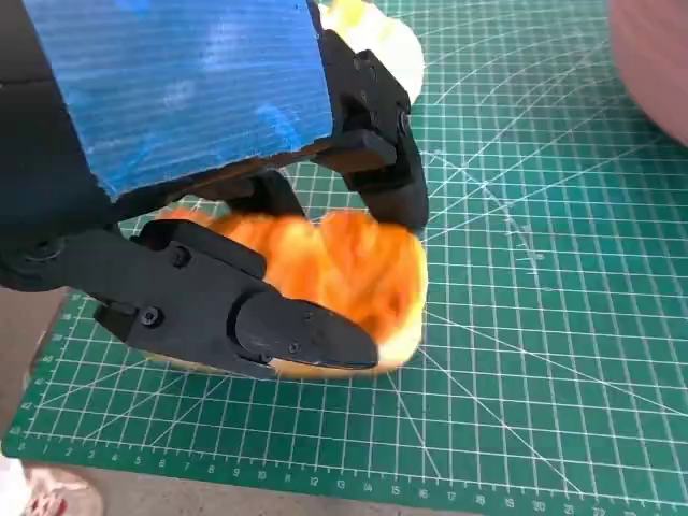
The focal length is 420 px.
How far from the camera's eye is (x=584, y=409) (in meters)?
0.16

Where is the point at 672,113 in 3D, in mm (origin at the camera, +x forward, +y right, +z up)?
(181, 143, 64)

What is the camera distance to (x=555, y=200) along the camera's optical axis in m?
0.21

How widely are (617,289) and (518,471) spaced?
91 mm

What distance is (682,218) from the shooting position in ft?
0.65

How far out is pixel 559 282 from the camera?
0.18m

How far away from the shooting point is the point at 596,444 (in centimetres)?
15.1

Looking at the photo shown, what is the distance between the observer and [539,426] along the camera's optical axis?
0.15 metres

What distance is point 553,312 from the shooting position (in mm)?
178

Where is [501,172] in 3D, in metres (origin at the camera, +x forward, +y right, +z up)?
(0.217, 0.082, 0.046)

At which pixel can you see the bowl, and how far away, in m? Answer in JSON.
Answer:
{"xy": [656, 65], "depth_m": 0.174}

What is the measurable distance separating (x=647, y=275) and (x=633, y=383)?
5.1cm

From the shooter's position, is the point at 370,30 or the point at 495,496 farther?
the point at 370,30

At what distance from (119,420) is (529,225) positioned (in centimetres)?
19.7

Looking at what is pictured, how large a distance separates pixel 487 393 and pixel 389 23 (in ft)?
0.61

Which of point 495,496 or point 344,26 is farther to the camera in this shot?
point 344,26

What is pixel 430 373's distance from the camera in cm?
16.7
